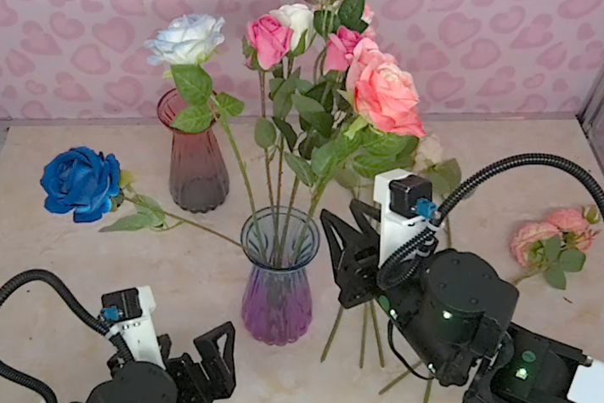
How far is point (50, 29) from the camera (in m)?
1.107
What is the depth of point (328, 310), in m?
0.970
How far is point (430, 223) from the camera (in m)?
0.556
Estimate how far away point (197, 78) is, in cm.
71.3
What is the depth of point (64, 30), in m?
1.108
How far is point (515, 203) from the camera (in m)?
1.108
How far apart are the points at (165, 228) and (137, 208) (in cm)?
3.8
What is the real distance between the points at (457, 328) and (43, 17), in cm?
87.7
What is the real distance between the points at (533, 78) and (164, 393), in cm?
96.5
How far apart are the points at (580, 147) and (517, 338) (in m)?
0.786
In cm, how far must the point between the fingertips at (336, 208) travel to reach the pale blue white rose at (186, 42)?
24.3
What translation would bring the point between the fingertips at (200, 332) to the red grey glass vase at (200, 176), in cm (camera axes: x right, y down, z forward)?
-2.4, -18.3, 28.7
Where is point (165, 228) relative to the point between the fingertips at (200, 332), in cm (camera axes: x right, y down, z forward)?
-3.1, -12.8, -7.0
